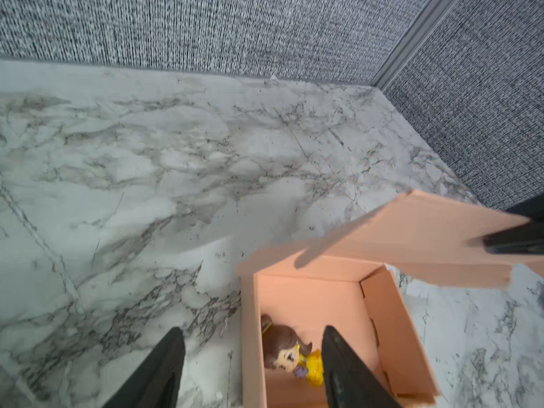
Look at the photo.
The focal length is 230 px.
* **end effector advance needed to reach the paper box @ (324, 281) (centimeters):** 12.1
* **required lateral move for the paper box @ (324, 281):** right
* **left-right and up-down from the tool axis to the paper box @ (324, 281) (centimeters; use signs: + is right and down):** (8.0, 8.6)
